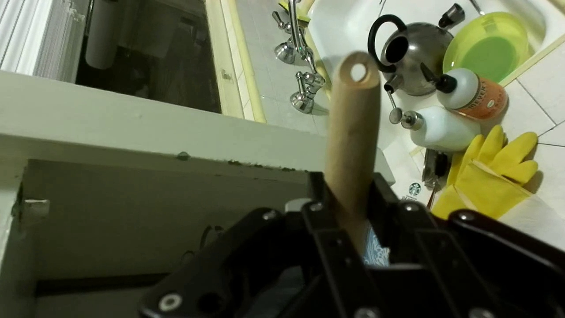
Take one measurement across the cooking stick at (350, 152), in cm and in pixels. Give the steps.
Physical span: about 2.2 cm
Endpoints: (326, 150), (375, 154)
Span in the image = sqrt((375 - 326)^2 + (154 - 150)^2) = 49 px
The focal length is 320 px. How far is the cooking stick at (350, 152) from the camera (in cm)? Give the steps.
Distance = focal length * physical span / span in the image = 320 * 2.2 / 49 = 14.4 cm
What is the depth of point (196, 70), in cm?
124.3
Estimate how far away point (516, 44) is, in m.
0.676
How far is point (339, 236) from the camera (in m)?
0.100
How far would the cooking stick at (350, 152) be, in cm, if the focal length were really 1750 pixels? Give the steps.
Distance = focal length * physical span / span in the image = 1750 * 2.2 / 49 = 78.6 cm
